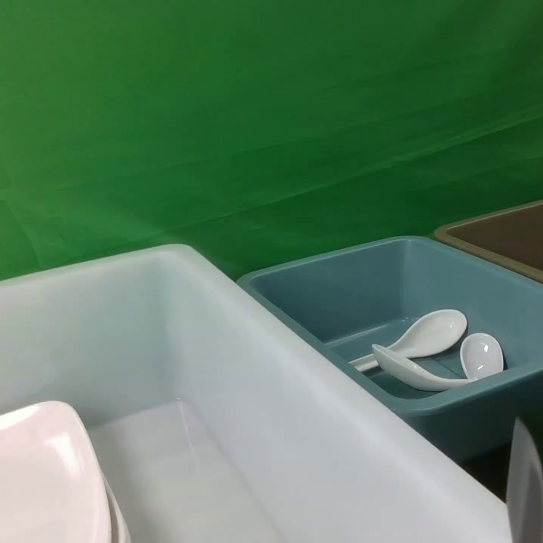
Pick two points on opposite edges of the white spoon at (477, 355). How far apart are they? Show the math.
True size ≈ 3.8 cm
Endpoints: (461, 360), (501, 349)
Apparent size = √((501 − 461)² + (360 − 349)²) = 41 px
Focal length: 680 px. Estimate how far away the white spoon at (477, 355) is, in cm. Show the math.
Distance = focal length × true size ÷ apparent size = 680 × 3.8 ÷ 41 = 63.0 cm
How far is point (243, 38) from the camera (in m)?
0.619
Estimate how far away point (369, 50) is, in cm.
67.5
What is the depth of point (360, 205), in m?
0.728
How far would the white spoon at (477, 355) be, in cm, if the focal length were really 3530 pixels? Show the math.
Distance = focal length × true size ÷ apparent size = 3530 × 3.8 ÷ 41 = 327.2 cm
